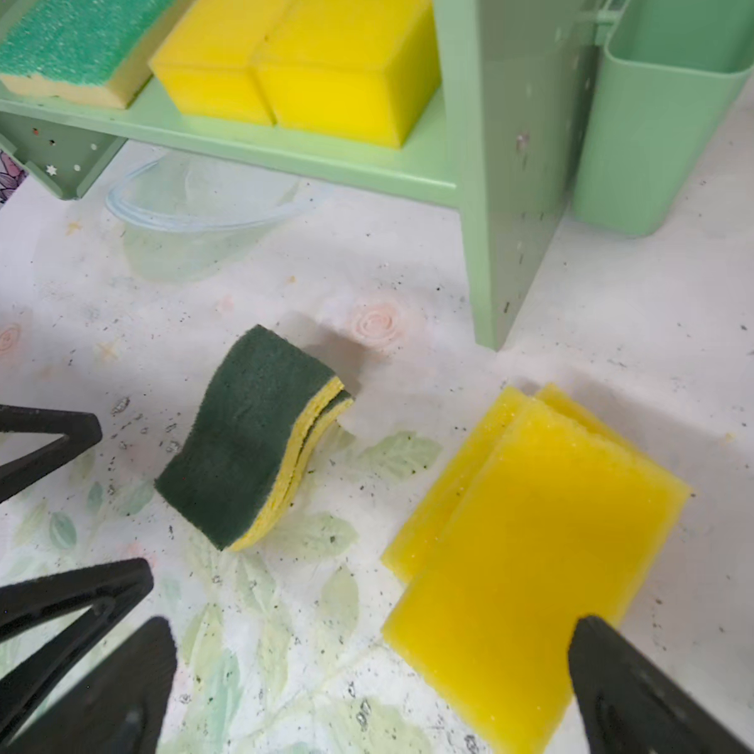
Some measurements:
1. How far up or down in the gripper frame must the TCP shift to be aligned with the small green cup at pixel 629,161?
You'd move 3.6 inches up.
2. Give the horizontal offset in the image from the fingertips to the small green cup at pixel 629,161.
Probably 5.6 inches right.
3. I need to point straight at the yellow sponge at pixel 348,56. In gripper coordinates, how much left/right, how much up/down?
Go 0.3 inches left and 4.9 inches up.
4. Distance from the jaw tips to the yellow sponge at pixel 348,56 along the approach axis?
Roughly 5.4 inches ahead of the tips.
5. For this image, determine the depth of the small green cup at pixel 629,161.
8.9 inches from the camera.
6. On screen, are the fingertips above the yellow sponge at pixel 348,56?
No.
